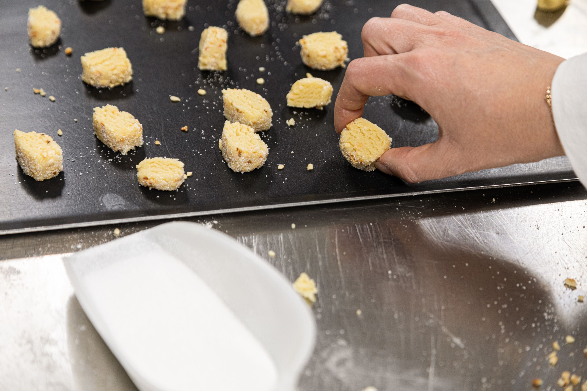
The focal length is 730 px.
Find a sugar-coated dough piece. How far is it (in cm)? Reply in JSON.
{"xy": [363, 143], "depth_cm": 33.9}
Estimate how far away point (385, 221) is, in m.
0.328
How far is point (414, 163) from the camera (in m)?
0.320
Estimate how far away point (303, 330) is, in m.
0.255
